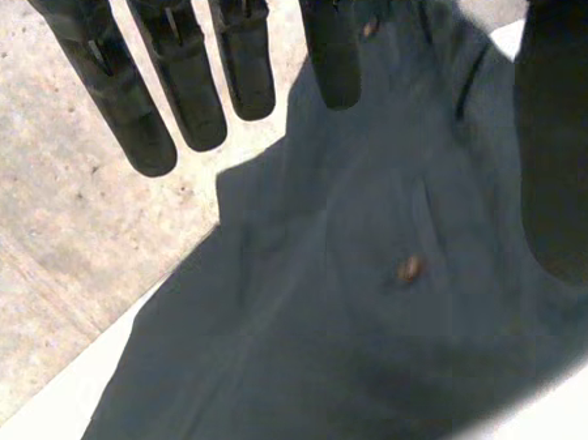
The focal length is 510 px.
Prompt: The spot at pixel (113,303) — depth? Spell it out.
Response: sixty-eight centimetres

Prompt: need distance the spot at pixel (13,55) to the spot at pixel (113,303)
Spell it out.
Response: thirty-two centimetres

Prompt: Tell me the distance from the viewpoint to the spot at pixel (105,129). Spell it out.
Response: sixty-eight centimetres

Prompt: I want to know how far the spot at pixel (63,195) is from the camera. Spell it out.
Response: sixty-six centimetres

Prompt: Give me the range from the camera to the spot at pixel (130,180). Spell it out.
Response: seventy centimetres

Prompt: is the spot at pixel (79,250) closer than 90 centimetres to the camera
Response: yes

